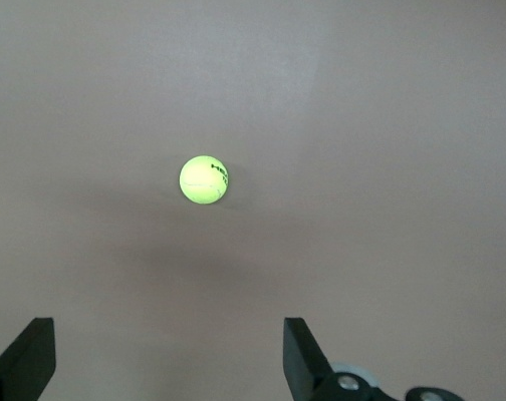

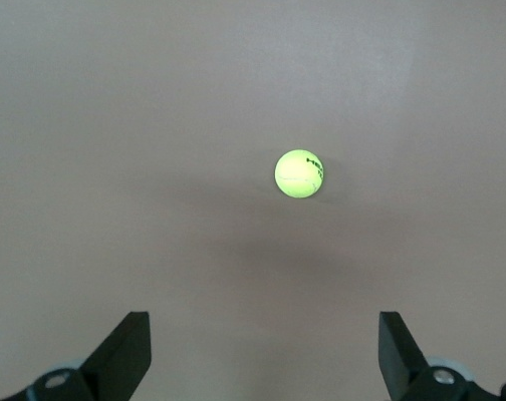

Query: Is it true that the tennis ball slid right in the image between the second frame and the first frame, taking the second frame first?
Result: no
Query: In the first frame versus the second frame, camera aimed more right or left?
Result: right
